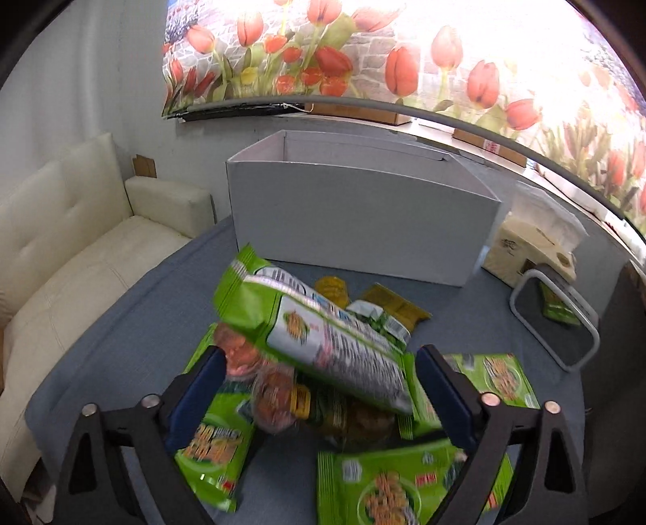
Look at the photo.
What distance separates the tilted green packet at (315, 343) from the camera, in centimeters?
It's about 11.6 cm away.

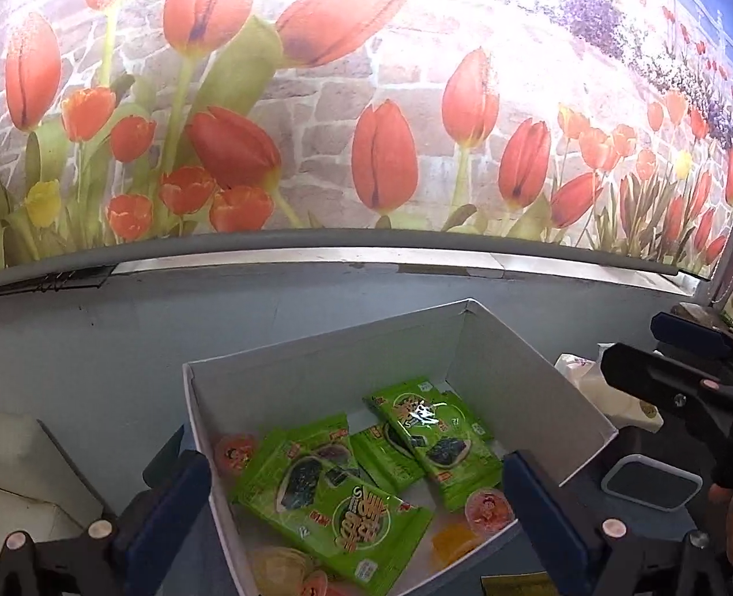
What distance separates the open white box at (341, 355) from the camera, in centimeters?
It's about 31.0 cm away.

